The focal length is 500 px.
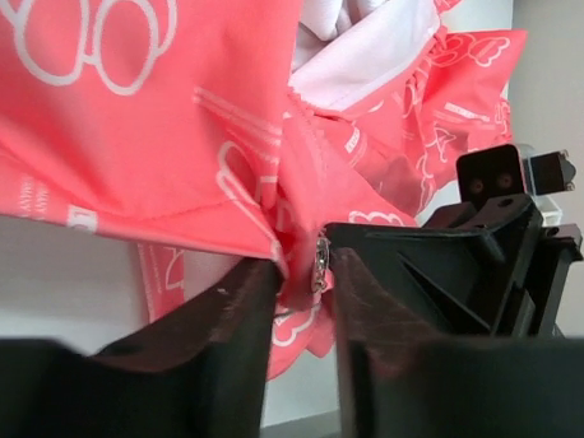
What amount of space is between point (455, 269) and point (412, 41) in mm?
174

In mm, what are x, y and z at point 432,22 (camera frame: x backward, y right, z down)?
(-351, 103, -143)

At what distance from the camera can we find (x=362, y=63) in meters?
0.27

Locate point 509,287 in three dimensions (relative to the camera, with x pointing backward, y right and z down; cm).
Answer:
(-20.7, 9.2, 2.9)

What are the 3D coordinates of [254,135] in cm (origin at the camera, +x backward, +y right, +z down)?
(-14.2, -1.0, -2.4)

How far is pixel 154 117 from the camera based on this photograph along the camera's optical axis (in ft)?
0.43

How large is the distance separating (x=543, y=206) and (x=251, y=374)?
0.702 ft

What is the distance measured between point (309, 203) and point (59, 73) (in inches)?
3.30

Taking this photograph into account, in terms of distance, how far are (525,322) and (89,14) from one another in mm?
193

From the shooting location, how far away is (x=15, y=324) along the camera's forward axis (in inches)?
6.25

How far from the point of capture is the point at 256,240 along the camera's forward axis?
0.14 meters

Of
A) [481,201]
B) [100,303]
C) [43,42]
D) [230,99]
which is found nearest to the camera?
[43,42]

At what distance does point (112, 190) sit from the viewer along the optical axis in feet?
0.41

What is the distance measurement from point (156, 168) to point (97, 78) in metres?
0.03

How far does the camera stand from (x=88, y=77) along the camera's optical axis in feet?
0.39

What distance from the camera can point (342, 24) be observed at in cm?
27.5

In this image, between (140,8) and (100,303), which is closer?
(140,8)

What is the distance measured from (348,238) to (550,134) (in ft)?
2.28

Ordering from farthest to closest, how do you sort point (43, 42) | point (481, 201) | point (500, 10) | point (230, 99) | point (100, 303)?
point (500, 10), point (481, 201), point (100, 303), point (230, 99), point (43, 42)

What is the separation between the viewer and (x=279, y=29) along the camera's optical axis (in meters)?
0.14

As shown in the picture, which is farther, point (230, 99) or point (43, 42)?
point (230, 99)

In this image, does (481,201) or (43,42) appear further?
(481,201)

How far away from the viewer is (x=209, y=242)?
0.435 ft
